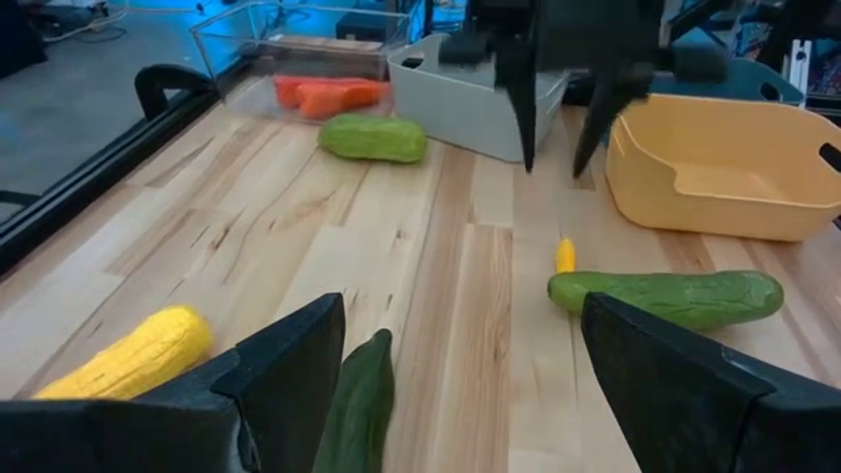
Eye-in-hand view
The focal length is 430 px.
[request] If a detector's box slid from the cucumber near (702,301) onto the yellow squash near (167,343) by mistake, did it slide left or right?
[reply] left
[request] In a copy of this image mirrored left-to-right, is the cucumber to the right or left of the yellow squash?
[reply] left
